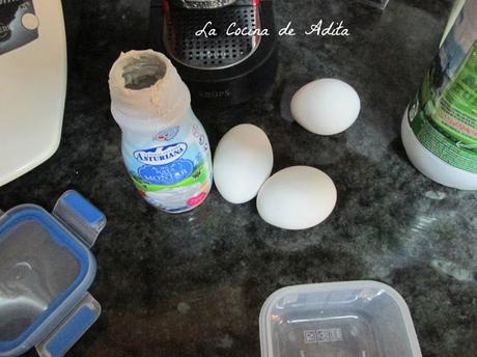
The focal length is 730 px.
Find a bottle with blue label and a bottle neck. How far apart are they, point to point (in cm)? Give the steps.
Bottle with blue label: pixel (161, 131), depth ≈ 47.2 cm
Bottle neck: pixel (147, 88), depth ≈ 44.2 cm
Difference in the image plane ≈ 2.4 cm
Depth difference = 47.2 - 44.2 = 3.0 cm
Distance = sqrt(difference in the image plane^2 + depth difference^2) = sqrt(2.4^2 + 3.0^2) = 3.8 cm
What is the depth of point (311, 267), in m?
0.545
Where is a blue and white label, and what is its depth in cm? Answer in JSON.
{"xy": [167, 172], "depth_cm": 50.1}
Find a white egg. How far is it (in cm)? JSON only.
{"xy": [243, 163], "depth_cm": 54.5}
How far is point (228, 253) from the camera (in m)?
0.553
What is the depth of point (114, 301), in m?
0.537
